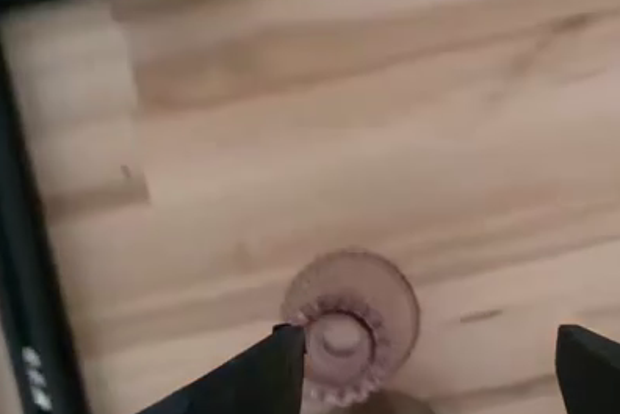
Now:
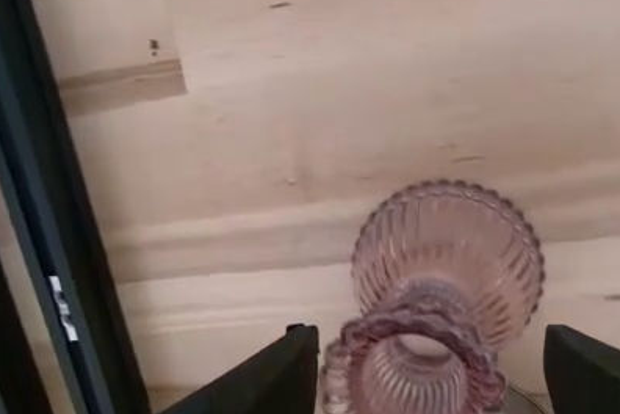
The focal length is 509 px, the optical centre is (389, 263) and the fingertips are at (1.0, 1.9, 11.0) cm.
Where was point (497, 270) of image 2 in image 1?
[384, 304]
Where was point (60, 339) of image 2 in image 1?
[31, 408]
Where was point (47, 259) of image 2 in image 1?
[25, 337]
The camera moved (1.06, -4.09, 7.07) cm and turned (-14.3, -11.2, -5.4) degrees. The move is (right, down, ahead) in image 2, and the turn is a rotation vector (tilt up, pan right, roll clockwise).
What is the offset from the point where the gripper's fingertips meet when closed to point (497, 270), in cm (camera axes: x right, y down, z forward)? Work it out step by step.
Match in image 1: (384, 304)
Lens distortion: small
With the camera's turn undone = (384, 304) rotated by (14.3, 11.2, 5.4) degrees = (488, 180)
Shift in y = 180 - 270 = -90 px
Pixels from centre = 180 - 263 = -83 px
Depth = (focal length * move down - pixels from centre * move ahead) / shift = (509 * (-4.09) - (-83) * 7.07) / (-90) = (-2081.81 - (-586.81)) / (-90) = -1495 / (-90) = 16.6 cm
Right of the camera = (x - centre x) * depth / focal length = (497 - 389) * 16.6 / 509 = 3.5 cm
Down from the camera = (y - centre y) * depth / focal length = (270 - 263) * 16.6 / 509 = 0.2 cm
From the fingertips = (right, down, depth) - fingertips = (3.5, 0.2, 16.6) - (1.0, 1.9, 11.0) = (2.5, -1.7, 5.6) cm
Between the fingers? no
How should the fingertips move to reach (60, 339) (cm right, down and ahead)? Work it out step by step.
Match in image 1: (31, 408)
Lens distortion: small
With the camera's turn undone = (31, 408) rotated by (14.3, 11.2, 5.4) degrees = (166, 244)
Shift in x = 166 - 60 = 106 px
Pixels from centre = 166 - 389 = -223 px
Depth = (focal length * move right - pixels from centre * move ahead) / shift = (509 * 1.06 - (-223) * 7.07) / 106 = (539.54 - (-1576.61)) / 106 = 2116.15 / 106 = 20.0 cm
Right of the camera ~ -13.1 cm
Down from the camera ~ 3.0 cm
From the fingertips = (right, down, depth) - fingertips = (-13.1, 3.0, 20.0) - (1.0, 1.9, 11.0) = (-14.1, 1.1, 9.0) cm
Between the fingers? no
